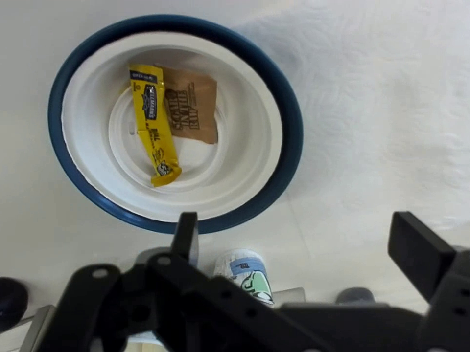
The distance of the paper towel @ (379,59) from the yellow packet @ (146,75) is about 179 mm.
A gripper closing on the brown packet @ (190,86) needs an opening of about 38 mm.
